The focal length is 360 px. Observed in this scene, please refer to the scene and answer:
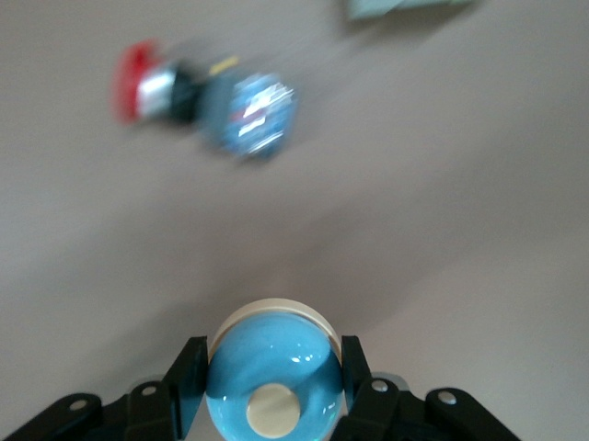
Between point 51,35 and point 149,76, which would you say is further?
point 51,35

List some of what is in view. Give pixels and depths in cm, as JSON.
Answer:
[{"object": "blue bell", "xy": [272, 373], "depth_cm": 13.0}]

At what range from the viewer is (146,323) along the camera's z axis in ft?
0.71

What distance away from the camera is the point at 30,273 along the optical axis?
20.3 cm

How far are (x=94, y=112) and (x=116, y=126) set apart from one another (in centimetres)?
1.3

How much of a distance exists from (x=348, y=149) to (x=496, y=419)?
146 mm

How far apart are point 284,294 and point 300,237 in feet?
0.12

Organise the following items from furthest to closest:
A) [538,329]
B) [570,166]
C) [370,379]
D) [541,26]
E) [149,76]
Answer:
[538,329], [570,166], [541,26], [149,76], [370,379]

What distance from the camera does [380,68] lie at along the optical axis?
195 millimetres

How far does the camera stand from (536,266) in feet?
0.76

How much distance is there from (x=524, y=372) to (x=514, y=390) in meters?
0.02

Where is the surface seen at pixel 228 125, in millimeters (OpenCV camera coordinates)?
(-32, -45, 166)

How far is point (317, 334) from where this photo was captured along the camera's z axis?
0.473ft

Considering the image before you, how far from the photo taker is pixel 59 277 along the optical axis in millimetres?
205

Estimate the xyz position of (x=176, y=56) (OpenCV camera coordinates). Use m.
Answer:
(-0.063, -0.087, 0.185)

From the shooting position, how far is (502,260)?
229 mm

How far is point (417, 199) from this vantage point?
0.704 feet

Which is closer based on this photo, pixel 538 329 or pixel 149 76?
pixel 149 76
